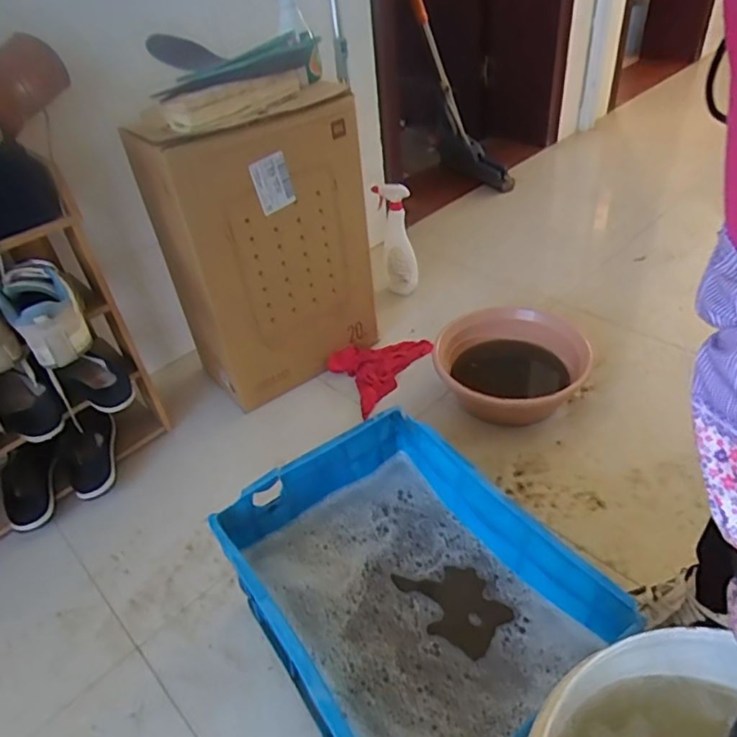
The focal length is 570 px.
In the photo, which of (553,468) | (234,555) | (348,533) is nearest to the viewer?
(234,555)

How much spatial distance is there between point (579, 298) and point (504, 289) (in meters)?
0.608

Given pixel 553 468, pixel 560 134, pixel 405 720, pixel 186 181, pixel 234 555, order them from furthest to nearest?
pixel 560 134
pixel 553 468
pixel 186 181
pixel 234 555
pixel 405 720

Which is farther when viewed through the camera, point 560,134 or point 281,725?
point 560,134

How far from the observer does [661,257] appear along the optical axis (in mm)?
1536

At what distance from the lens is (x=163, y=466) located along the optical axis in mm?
1145

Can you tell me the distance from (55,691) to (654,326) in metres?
1.372

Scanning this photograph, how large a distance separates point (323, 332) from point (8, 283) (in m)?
0.615

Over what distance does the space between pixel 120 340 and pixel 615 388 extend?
40.18 inches

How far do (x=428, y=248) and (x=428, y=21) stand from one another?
26.55 inches

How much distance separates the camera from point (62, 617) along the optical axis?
91.5cm

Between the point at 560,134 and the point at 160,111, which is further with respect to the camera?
the point at 560,134

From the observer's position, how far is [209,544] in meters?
1.016

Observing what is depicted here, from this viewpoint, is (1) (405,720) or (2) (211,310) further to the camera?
(2) (211,310)

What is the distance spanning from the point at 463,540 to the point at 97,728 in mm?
575

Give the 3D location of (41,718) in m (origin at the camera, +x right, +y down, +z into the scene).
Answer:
(-0.469, 0.502, 0.813)

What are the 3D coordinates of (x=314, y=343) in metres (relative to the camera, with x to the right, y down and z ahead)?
(-0.121, -0.056, 1.284)

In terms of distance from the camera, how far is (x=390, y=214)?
1472mm

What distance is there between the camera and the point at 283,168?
40.42 inches

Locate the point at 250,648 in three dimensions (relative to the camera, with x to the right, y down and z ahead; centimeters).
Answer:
(-17.9, 42.7, 86.4)

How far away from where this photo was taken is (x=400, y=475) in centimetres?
93.6

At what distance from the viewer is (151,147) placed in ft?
3.082

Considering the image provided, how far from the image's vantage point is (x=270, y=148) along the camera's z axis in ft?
3.292
